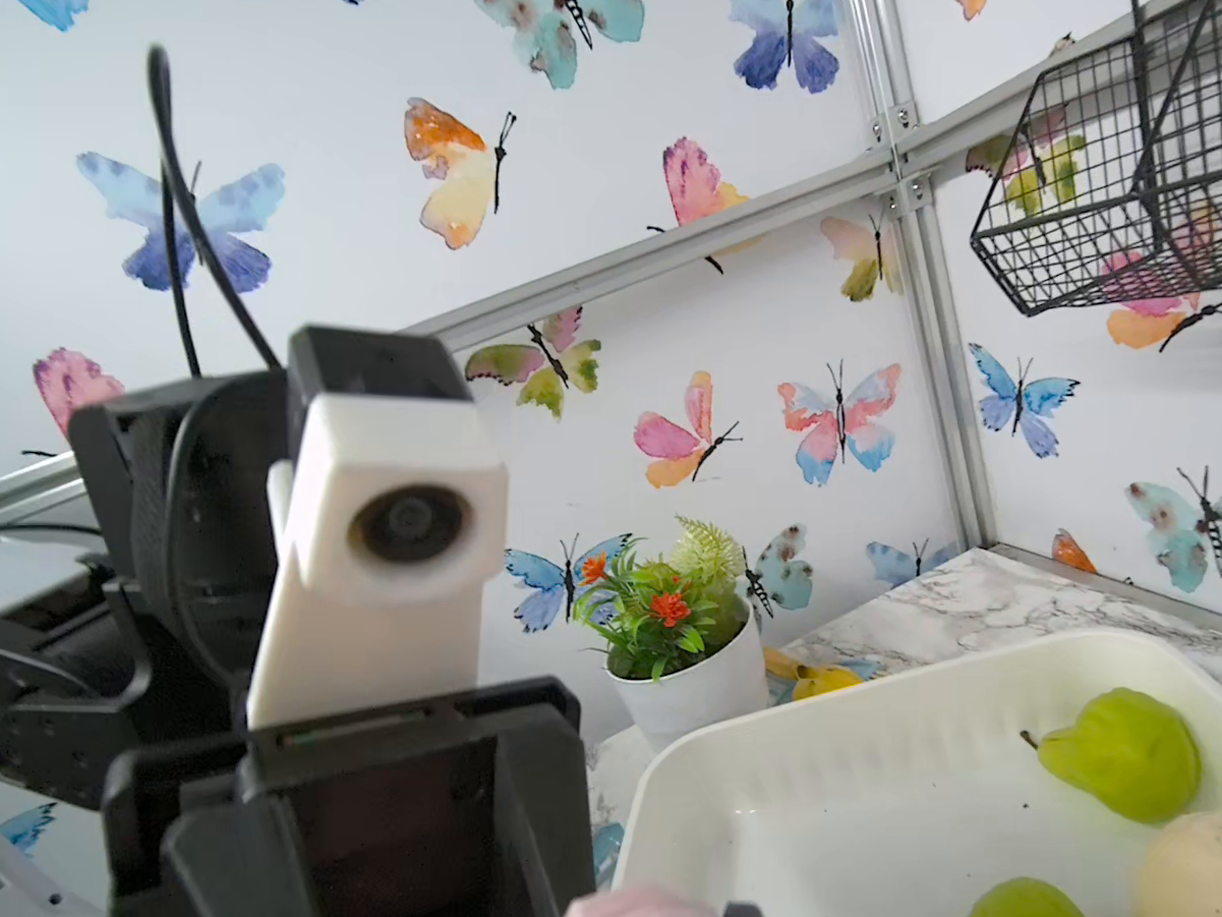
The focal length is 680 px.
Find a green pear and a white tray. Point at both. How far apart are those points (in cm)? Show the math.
Green pear: at (1121, 754), depth ≈ 38.6 cm
White tray: at (850, 809), depth ≈ 48.2 cm
Difference in the image plane ≈ 14.5 cm
Depth difference = 48.2 − 38.6 = 9.6 cm
Straight-line distance = √(difference in the image plane² + depth difference²) = √(14.5² + 9.6²) = 17.4 cm
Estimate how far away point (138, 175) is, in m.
0.54
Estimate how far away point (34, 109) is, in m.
0.51
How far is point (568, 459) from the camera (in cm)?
68.3
